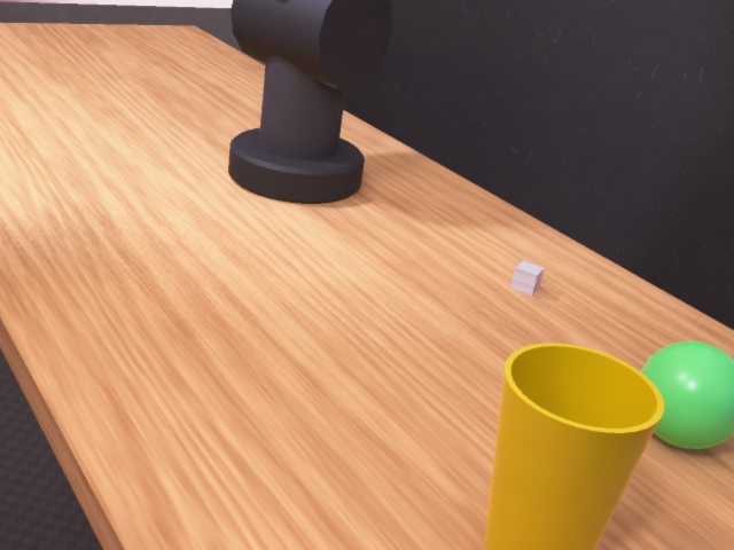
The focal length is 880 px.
i need the depth for the cup at (562, 458)
A rough figure will do.
384 mm
How much extra distance from the camera does point (313, 198) have compared with the block at (526, 277)? A rough figure will do.
112 mm
Point (476, 508) to the cup at (562, 458), how far? A rough figure will do.
106 mm
Please tell me the depth of the ball at (693, 393) as seen from the camera. A rough figure will do.
518 mm
What is the direct line distance between the ball at (693, 393) and the block at (526, 277)? A rough figure will do.
222 mm
Estimate how far from the lens point (582, 416) is. A rough figure will do.
445 mm
Estimate how far point (259, 402) lies from point (388, 217) in the physical scene. A rough figure will do.
339 mm
What is the true 3D distance from point (296, 78) to point (582, 416)? A rough figure will do.
474 mm
